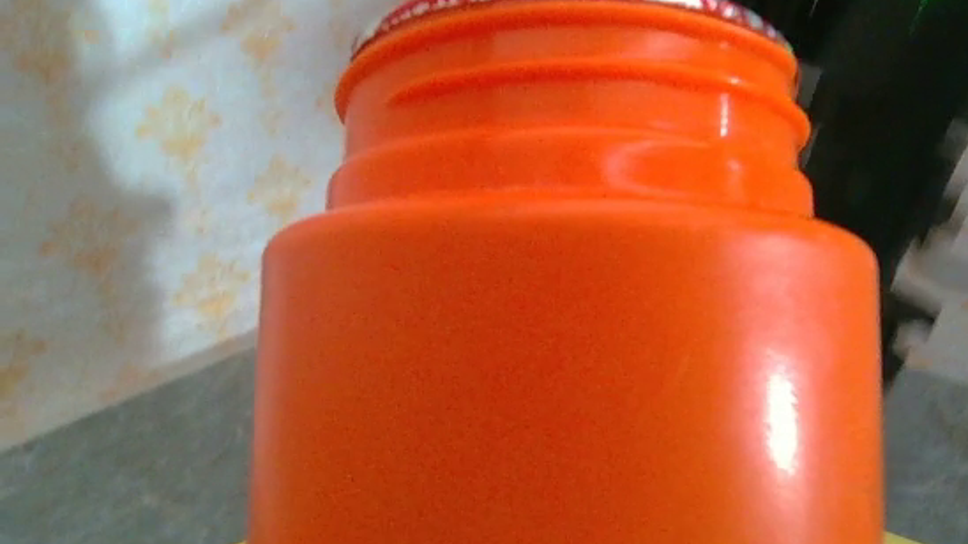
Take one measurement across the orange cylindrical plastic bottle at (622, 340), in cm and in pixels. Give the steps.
Actual size ≈ 5.3 cm
Endpoints: (260, 340), (877, 340)
Apparent size = 877 - 260 = 617 px
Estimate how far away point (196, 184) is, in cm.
50.3
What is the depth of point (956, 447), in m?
0.442
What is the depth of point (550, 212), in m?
0.050
